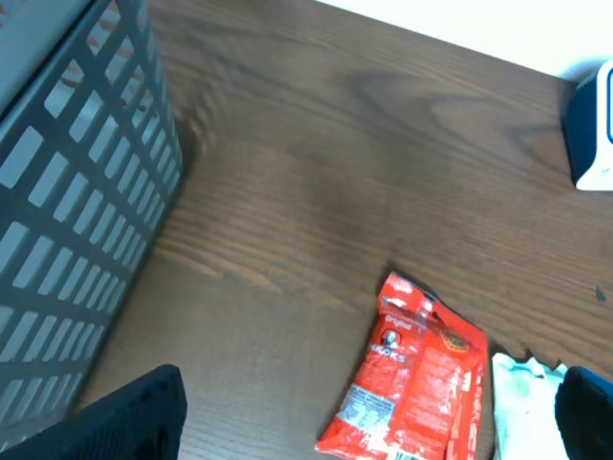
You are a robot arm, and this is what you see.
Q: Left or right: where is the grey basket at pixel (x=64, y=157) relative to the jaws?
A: It's left for the grey basket at pixel (x=64, y=157).
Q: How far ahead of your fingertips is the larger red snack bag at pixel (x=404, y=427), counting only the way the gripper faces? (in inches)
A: Roughly 7.2 inches ahead of the tips.
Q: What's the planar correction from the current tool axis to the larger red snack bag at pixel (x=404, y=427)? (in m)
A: Move the gripper 0.032 metres to the right and 0.231 metres down.
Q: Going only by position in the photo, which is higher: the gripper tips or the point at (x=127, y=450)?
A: The gripper tips are higher in the photo.
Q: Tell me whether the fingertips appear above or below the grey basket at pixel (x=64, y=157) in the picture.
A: The fingertips appear below the grey basket at pixel (x=64, y=157) in the picture.
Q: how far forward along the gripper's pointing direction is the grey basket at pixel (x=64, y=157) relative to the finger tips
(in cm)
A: Roughly 13.3 centimetres.
